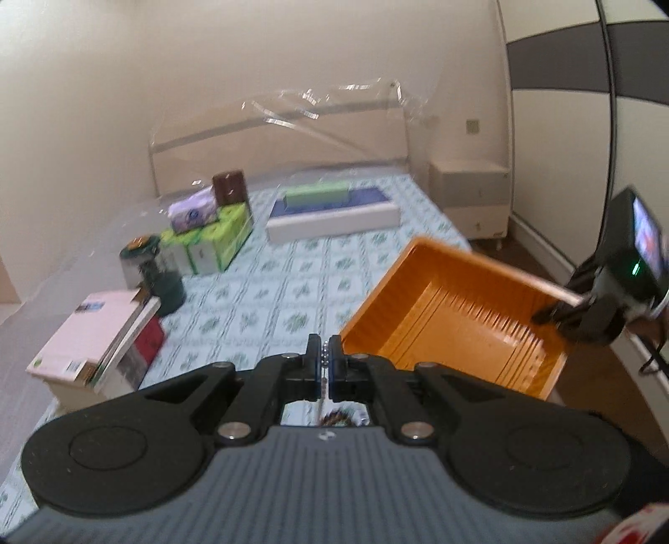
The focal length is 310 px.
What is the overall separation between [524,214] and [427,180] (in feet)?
2.13

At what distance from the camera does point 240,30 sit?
1.40 m

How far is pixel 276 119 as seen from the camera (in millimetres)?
1609

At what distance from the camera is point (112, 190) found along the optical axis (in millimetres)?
1372

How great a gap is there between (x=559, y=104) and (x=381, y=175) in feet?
3.22

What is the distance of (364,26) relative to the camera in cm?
137.3

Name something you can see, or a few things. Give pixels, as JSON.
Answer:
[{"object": "silver chain", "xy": [323, 357]}]

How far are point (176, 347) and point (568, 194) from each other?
1.63 meters

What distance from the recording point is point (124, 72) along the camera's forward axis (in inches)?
53.24

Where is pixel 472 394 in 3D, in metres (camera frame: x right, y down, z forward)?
(0.040, 0.036, 0.075)

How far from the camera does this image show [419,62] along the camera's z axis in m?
1.45

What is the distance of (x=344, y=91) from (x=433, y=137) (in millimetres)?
585

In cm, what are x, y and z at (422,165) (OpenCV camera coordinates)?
(56.0, -58.9, 170.7)

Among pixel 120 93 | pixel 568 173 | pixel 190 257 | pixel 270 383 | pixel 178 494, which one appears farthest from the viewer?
pixel 120 93

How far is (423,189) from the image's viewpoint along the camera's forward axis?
177.7 cm

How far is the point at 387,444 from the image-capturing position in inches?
2.23

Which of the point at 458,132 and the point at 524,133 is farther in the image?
the point at 458,132

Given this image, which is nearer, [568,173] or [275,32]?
[568,173]
